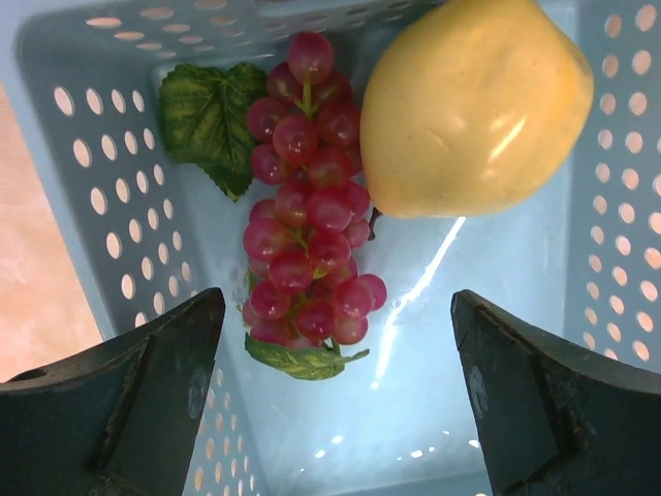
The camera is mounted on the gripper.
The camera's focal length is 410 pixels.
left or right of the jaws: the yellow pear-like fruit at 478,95 right
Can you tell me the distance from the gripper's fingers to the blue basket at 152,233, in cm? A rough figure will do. 8cm
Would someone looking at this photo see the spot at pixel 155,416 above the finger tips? no
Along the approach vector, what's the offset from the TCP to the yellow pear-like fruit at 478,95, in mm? 28mm
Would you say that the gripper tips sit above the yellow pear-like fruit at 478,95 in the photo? no
